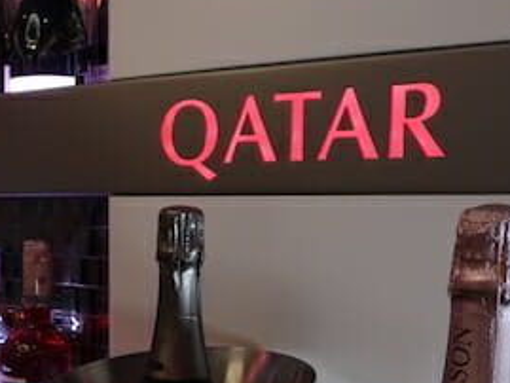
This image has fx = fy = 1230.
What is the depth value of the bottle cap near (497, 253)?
0.61 m, roughly.
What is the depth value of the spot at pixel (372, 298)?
0.89 m, roughly.
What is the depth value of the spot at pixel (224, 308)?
0.99 m, roughly.
